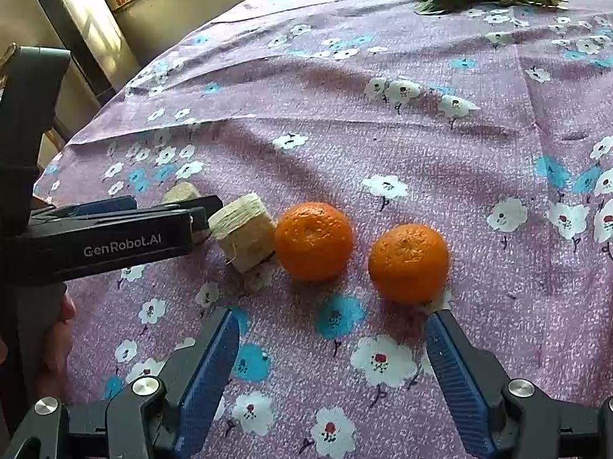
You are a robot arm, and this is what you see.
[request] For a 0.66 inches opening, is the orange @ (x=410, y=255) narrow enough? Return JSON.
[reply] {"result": false}
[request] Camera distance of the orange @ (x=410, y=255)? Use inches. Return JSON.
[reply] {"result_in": 5.6}
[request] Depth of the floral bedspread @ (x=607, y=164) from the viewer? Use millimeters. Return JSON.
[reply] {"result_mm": 139}
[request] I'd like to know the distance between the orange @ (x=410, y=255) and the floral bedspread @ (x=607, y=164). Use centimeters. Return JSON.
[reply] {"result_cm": 11.2}
